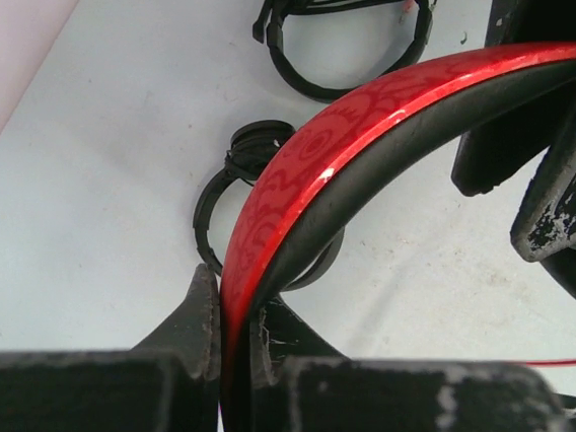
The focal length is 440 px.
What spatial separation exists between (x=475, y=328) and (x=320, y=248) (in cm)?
35.8

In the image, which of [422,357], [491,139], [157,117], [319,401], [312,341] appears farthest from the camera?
[157,117]

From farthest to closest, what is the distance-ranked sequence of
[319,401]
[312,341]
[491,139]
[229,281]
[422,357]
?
1. [422,357]
2. [491,139]
3. [229,281]
4. [312,341]
5. [319,401]

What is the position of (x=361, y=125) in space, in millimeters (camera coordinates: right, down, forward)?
(15, -19, 95)

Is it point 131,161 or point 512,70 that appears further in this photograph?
point 131,161

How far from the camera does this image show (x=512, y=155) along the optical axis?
152 millimetres

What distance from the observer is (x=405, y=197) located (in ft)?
1.427

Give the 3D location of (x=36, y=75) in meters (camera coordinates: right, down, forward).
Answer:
(-0.342, -0.191, 0.560)

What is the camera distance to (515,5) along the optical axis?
12.4 centimetres

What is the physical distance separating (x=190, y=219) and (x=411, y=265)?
23.7 centimetres

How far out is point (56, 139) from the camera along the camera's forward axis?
0.540 metres

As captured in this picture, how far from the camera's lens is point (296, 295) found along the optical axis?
44.7 cm

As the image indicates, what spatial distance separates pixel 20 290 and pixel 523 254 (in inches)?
22.74

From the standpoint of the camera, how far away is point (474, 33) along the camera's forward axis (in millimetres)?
438

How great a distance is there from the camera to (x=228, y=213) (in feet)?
1.553

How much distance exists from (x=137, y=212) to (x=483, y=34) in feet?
1.331

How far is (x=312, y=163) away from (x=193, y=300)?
0.043m

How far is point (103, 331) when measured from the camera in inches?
19.37

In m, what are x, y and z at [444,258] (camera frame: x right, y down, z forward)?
(0.144, 0.039, 0.421)

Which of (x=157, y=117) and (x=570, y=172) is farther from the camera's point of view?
(x=157, y=117)

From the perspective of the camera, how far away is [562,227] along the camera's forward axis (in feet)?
0.392

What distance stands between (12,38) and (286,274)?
590mm

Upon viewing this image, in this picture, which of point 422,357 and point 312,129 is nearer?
point 312,129
